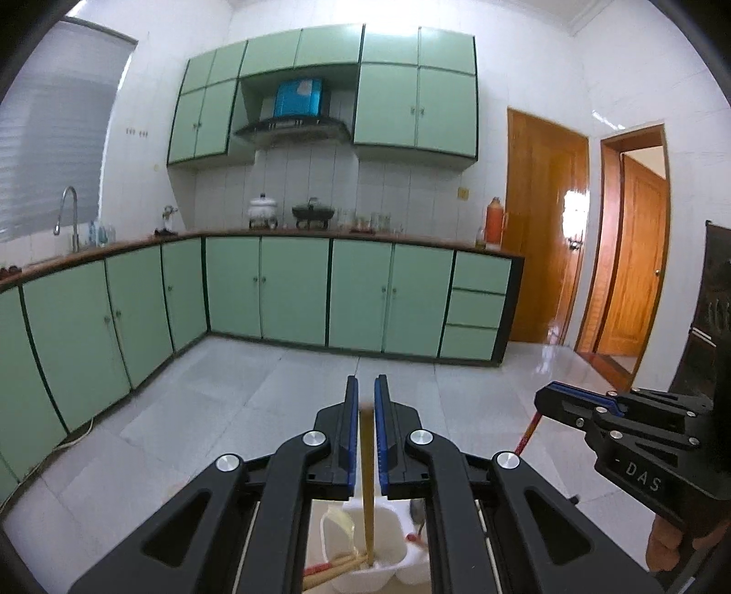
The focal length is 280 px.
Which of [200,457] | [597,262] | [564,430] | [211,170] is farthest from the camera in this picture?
[211,170]

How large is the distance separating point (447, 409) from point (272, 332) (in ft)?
4.000

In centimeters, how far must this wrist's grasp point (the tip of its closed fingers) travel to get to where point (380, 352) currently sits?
168.3

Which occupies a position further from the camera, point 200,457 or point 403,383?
point 403,383

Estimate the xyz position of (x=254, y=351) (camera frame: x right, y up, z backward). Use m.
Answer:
(-0.744, -0.269, -1.769)

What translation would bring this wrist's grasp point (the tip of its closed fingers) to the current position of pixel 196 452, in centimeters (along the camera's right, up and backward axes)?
(-68.5, -53.6, -74.7)

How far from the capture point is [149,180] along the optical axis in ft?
4.837

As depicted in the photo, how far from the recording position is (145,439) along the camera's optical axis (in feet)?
2.747

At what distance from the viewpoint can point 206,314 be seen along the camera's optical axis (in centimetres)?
183.2

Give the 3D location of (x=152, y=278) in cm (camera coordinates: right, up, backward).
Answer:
(-117.3, 17.7, -121.4)

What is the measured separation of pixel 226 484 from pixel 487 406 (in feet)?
5.084

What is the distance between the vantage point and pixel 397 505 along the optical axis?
216mm

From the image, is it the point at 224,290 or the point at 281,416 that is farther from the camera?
the point at 224,290

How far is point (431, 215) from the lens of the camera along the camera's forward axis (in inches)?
78.13

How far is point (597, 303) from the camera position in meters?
1.897

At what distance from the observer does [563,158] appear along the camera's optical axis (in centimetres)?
167.8

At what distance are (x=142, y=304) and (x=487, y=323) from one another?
79.76 inches

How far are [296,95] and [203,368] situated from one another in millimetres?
1939

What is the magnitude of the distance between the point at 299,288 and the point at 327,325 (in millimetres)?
296

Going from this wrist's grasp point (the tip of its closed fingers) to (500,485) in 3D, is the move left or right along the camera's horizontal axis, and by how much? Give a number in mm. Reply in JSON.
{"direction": "right", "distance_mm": 35}

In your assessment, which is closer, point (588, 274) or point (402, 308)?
point (402, 308)

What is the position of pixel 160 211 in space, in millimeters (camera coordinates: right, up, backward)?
(-1624, 787, -1681)

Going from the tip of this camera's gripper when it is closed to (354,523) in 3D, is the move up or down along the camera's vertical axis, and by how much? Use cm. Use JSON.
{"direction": "down", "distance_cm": 15.7}

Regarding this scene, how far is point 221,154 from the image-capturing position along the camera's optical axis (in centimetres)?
157.4

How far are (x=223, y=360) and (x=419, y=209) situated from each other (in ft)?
5.696

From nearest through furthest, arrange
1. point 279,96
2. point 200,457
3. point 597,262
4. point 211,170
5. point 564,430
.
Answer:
point 200,457, point 564,430, point 279,96, point 597,262, point 211,170

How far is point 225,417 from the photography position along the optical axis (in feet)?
3.672
